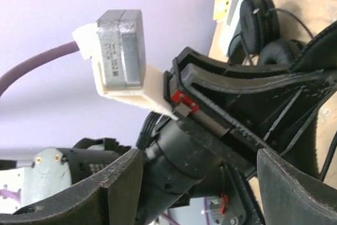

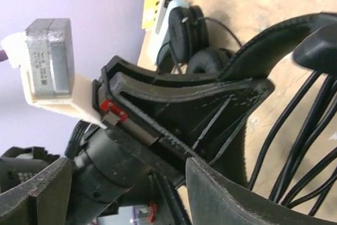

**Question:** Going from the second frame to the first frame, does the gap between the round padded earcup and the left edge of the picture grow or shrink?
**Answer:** Grow

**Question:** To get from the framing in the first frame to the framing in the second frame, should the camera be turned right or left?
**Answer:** Right

